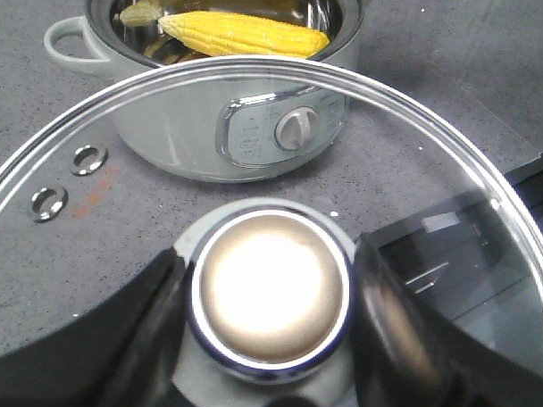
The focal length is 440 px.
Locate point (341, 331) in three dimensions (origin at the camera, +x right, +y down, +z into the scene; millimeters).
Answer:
(17, 31, 106)

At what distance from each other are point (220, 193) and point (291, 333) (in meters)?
0.316

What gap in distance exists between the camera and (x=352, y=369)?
0.369ft

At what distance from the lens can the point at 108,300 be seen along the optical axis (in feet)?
0.294

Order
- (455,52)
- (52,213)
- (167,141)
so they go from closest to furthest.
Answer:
(167,141)
(52,213)
(455,52)

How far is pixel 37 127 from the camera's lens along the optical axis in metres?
0.462

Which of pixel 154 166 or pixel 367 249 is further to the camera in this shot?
pixel 154 166

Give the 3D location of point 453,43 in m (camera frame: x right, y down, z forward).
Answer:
(0.245, -0.216, 0.583)

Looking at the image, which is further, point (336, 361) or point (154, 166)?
point (154, 166)

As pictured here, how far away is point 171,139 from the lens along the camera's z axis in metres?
0.361

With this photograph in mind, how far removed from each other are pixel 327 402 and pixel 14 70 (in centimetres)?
55.8

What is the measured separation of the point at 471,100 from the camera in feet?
1.668

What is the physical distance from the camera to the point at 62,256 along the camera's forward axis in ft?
1.208

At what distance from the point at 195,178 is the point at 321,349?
1.010ft

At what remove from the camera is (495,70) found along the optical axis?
54.7 centimetres

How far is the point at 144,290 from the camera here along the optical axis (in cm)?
9.4

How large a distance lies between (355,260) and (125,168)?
35.7 centimetres

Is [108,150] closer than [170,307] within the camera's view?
No

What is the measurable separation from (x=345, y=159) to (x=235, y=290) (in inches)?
13.86

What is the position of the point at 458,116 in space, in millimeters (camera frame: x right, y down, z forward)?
(211, -98, 490)

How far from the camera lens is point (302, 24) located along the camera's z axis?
0.465 metres

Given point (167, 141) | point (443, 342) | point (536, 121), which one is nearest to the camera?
point (443, 342)

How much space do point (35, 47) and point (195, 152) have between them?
333 mm
